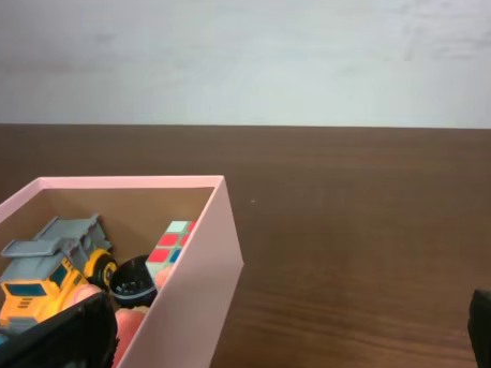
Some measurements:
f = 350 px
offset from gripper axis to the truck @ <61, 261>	182 millimetres to the left, then 103 millimetres down.
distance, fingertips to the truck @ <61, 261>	262 millimetres.
